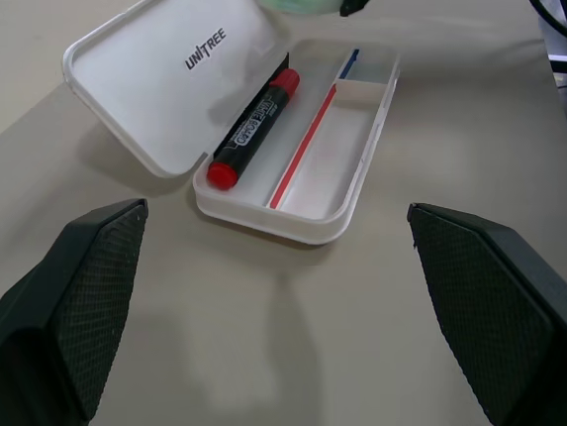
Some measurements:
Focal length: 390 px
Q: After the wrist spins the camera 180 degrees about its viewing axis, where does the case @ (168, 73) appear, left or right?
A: right
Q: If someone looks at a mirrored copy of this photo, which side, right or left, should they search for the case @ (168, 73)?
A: right
